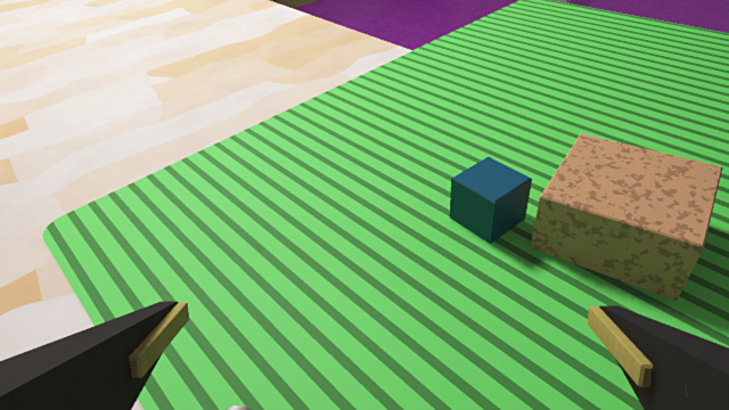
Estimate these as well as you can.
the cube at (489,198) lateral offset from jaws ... 5.4 cm right
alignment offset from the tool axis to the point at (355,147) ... 2.2 cm left; 0.5 cm up
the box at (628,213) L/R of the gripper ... right
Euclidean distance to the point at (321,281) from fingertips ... 14.2 cm
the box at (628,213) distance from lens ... 22.4 cm
